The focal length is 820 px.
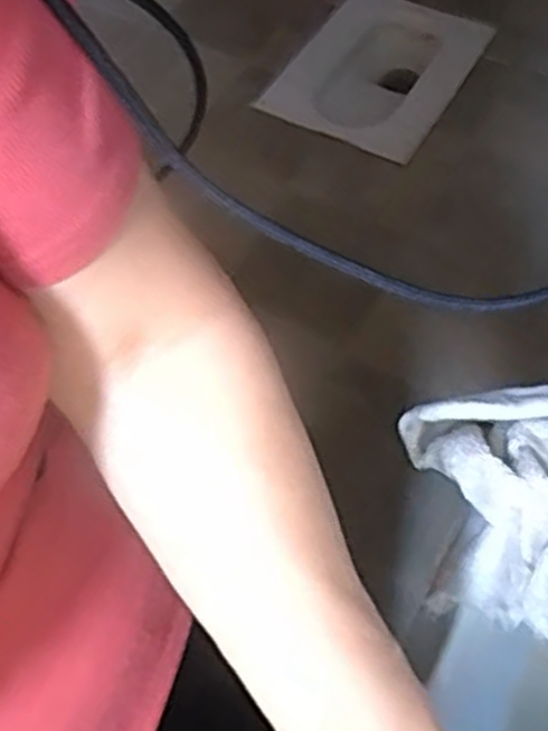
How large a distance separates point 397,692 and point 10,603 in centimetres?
16.2

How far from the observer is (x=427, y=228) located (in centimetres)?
159.4

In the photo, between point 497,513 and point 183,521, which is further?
point 497,513

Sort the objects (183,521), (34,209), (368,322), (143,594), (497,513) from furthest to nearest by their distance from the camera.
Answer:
(368,322)
(497,513)
(143,594)
(183,521)
(34,209)

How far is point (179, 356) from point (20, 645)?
0.464 feet

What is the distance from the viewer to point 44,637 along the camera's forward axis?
0.375 metres

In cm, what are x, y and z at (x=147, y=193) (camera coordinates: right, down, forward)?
(-4.5, -6.3, 29.4)

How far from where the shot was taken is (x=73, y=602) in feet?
1.256

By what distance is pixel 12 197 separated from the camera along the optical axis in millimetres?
249

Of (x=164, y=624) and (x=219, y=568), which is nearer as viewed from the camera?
(x=219, y=568)

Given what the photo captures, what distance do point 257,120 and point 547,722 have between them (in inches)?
56.94

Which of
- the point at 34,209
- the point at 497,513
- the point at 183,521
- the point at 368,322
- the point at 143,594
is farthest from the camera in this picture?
the point at 368,322

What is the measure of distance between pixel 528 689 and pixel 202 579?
0.309 meters

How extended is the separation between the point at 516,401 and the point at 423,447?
7.0 cm

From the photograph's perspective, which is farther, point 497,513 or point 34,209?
point 497,513

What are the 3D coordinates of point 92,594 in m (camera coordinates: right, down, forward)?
(-0.077, 0.096, 0.389)

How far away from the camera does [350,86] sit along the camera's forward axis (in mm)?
1979

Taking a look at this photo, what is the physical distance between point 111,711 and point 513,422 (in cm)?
28.3

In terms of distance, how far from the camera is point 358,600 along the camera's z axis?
1.177 ft

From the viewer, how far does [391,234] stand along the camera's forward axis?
1.611 meters

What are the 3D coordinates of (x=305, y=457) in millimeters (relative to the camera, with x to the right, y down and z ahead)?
(14, 35, 343)

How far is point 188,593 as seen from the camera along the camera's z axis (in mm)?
360

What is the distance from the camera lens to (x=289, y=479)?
1.099 ft
